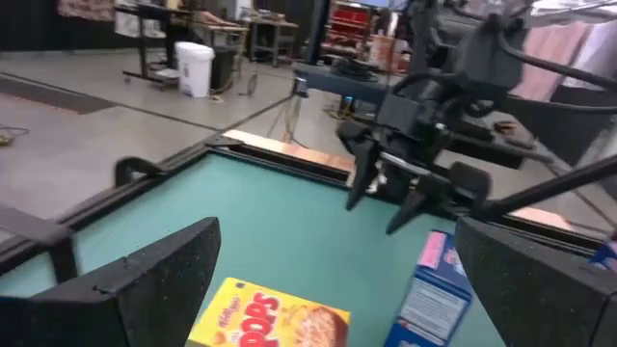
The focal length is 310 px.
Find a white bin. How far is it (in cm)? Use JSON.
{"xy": [196, 54], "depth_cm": 401.6}
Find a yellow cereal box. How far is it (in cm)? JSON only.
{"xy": [255, 317], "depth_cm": 26.3}
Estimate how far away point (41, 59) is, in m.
4.64
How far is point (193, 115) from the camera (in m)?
3.60
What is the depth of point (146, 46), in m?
4.50
